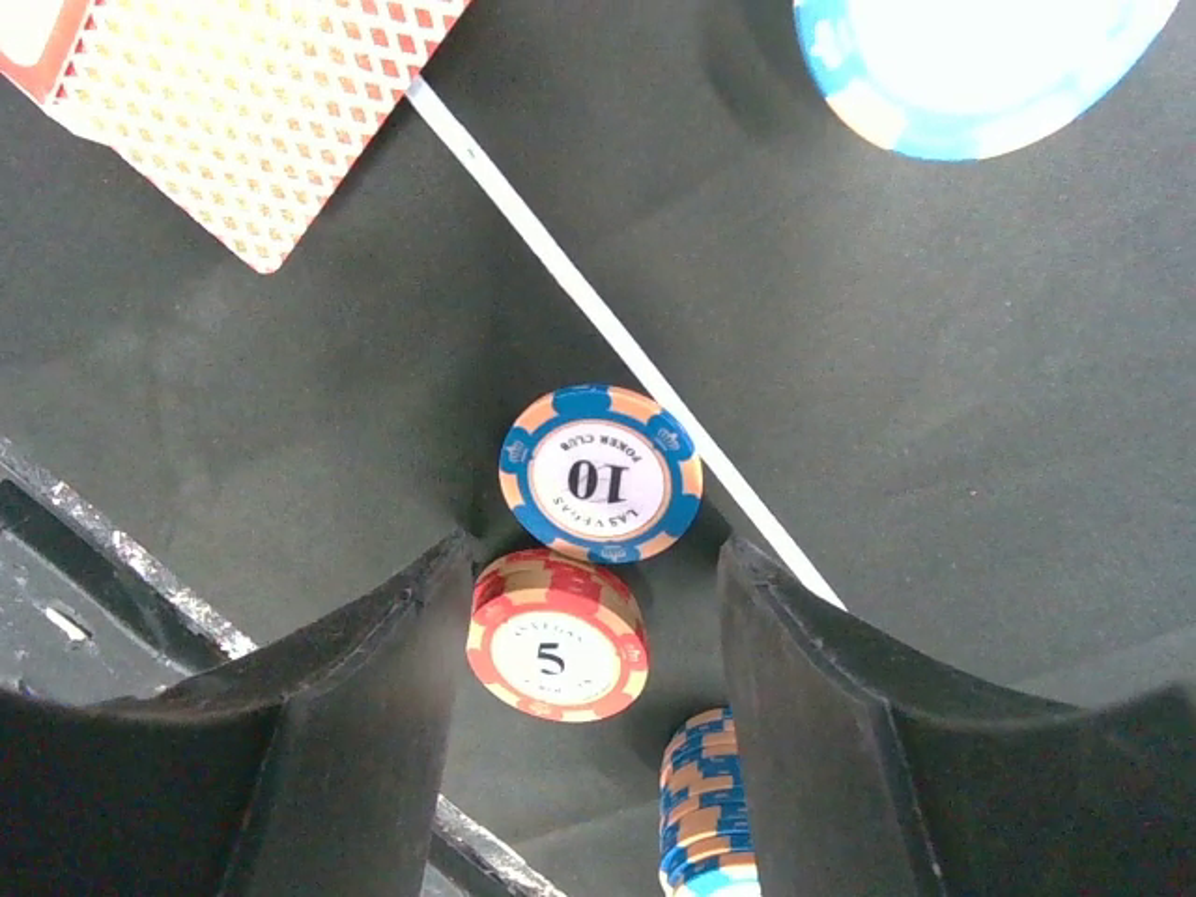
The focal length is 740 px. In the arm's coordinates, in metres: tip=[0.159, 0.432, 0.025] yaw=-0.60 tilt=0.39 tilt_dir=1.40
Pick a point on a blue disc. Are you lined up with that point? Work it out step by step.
Blue disc: at (937, 79)
Where the gripper would land: (594, 545)
Gap right in the picture ≈ 0.044 m
Gap up in the picture ≈ 0.088 m
Picture right, in the arm's axes = (cos(yaw), sin(yaw)) = (cos(-0.60), sin(-0.60)) = (0.825, -0.565)
Picture up, in the arm's axes = (-sin(yaw), cos(yaw)) = (0.565, 0.825)
Move = gap right * picture right + gap up * picture up = 0.044 * (0.825, -0.565) + 0.088 * (0.565, 0.825) = (0.086, 0.048) m
Target = tip + move = (0.159, 0.432) + (0.086, 0.048) = (0.245, 0.480) m
Distance to move = sqrt(0.086^2 + 0.048^2) = 0.098 m
Lined up (within 0.02 m)? 0.098 >= 0.02, so no
